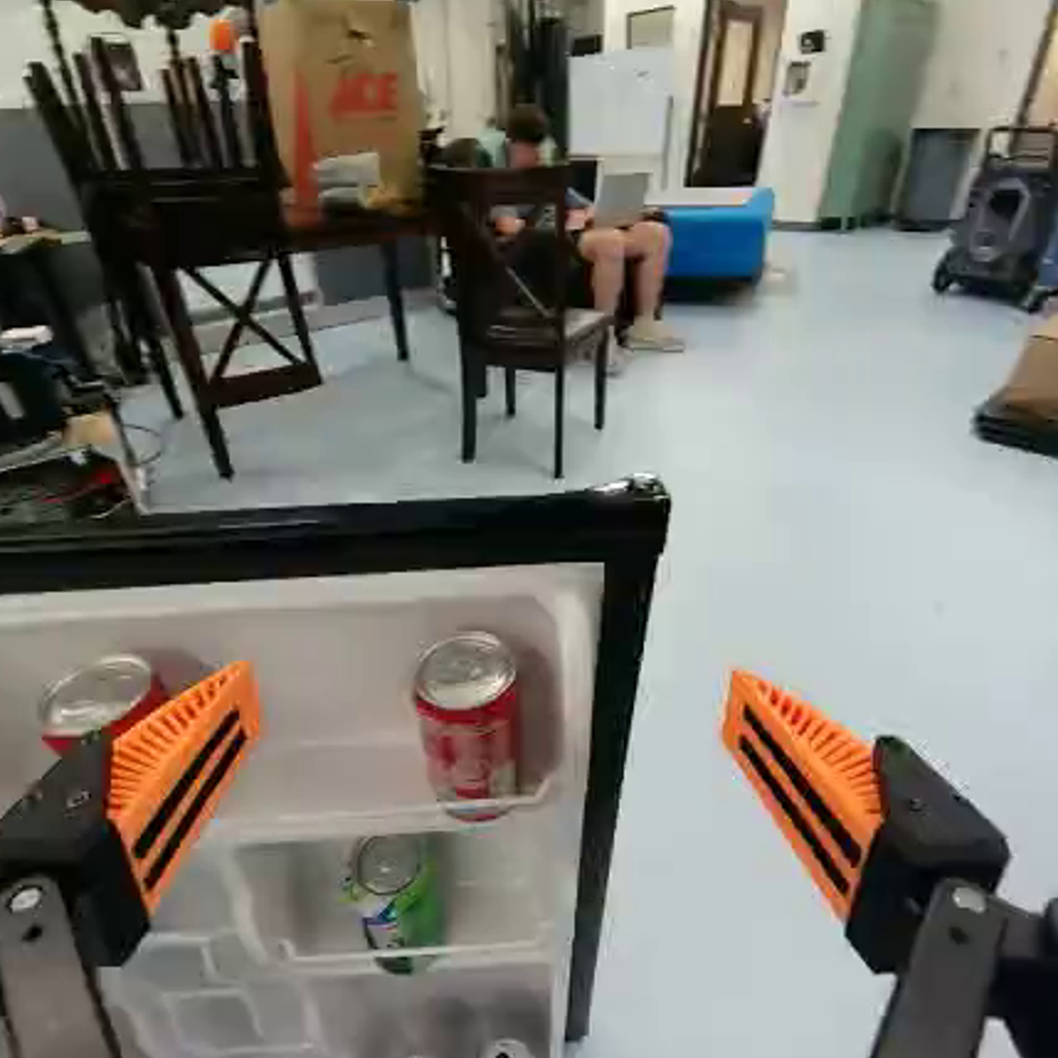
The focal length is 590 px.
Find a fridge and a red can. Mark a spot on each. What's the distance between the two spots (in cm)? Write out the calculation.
Fridge: pixel (255, 1004), depth: about 47.3 cm
Red can: pixel (467, 676), depth: about 30.2 cm
Difference across the image: about 35.7 cm
Depth difference = 47.3 - 30.2 = 17.1 cm
Straight-line distance = sqrt(difference across the image^2 + depth difference^2) = sqrt(35.7^2 + 17.1^2) = 39.6 cm
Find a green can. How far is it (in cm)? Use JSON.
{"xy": [390, 881], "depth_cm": 39.9}
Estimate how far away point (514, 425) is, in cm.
238.9
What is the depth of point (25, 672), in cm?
33.1
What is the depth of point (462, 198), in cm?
158.1
